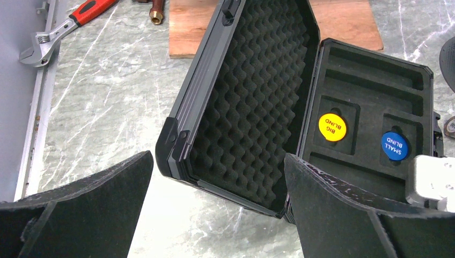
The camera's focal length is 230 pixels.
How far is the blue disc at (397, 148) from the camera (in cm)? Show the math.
Actual span ≈ 4.9 cm
Edge pixels: (385, 133), (404, 158)
Span in the image = √((404 - 385)² + (158 - 133)²) = 31 px
Distance from the camera = focal length × actual span / span in the image = 230 × 4.9 / 31 = 36.4 cm
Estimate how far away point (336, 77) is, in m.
0.412
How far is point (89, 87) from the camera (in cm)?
42.0
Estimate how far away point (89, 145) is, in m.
0.387
